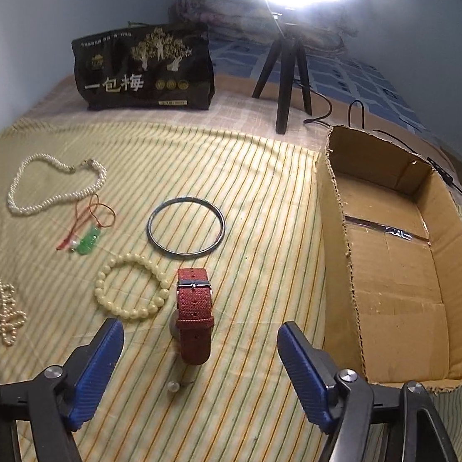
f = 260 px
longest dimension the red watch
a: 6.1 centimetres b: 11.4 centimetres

a

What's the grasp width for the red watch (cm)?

2.0 centimetres

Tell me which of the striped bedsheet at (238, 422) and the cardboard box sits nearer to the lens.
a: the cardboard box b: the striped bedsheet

b

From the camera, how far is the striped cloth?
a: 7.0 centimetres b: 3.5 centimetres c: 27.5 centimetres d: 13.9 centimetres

d

